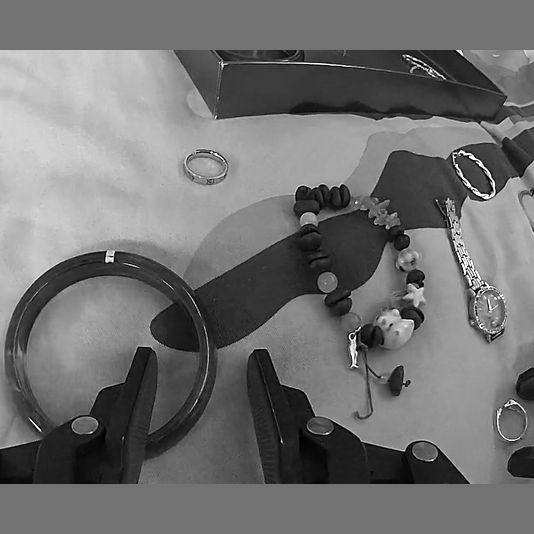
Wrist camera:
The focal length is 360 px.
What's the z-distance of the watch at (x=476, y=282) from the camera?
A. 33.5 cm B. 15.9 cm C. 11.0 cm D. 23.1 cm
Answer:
B.
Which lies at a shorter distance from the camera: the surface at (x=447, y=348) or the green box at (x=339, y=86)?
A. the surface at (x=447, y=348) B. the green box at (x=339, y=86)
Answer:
A.
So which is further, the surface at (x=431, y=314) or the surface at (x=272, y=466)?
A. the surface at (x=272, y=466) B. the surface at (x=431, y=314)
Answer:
B.
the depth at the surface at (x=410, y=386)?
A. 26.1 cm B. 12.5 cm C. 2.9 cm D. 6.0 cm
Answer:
B.
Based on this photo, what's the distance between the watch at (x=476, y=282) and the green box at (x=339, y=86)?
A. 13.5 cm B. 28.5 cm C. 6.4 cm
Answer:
A.
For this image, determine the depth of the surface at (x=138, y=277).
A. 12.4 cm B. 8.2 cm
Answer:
A.
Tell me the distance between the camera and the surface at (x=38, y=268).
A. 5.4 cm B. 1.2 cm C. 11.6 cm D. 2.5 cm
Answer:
C.
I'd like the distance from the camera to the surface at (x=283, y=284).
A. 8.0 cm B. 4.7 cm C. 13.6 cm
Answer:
C.
